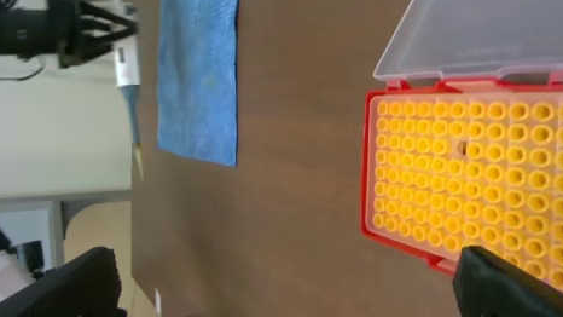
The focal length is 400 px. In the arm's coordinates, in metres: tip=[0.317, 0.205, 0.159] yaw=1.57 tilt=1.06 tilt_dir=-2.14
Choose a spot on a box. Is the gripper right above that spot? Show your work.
Box: at (505, 195)
Where the gripper would land: (515, 209)
Offset right in the image ≈ -0.004 m
Offset up in the image ≈ 0.005 m
Image right, in the arm's axes = (cos(yaw), sin(yaw)) = (cos(1.57), sin(1.57)) = (0.001, 1.000)
Image up, in the arm's axes = (-sin(yaw), cos(yaw)) = (-1.000, 0.001)
Move = offset right · image right + offset up · image up = -0.004 · (0.001, 1.000) + 0.005 · (-1.000, 0.001) = (-0.005, -0.004) m
Target = tip + move = (0.317, 0.205) + (-0.005, -0.004) = (0.312, 0.201) m
Length of the move = √((-0.005)² + (-0.004)²) = 0.006 m
Lined up (within 0.02 m)? 0.006 < 0.02, so yes
